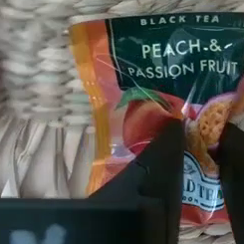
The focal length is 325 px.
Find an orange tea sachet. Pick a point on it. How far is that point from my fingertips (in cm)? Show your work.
Where the fingertips would meet: at (200, 131), depth ≈ 10.9 cm
Orange tea sachet: at (183, 55), depth ≈ 9.3 cm
Forward = object depth − fingertip depth = 9.3 − 10.9 = -1.6 cm
Right of the fingertips ≈ -0.6 cm
Down from the fingertips ≈ -2.5 cm
Total distance = √(forward² + right² + down²) = √((-1.6)² + (-0.6)² + (-2.5)²) = 3.0 cm
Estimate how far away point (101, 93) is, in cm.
9.8
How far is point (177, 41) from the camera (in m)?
0.092
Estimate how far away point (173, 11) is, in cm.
10.3
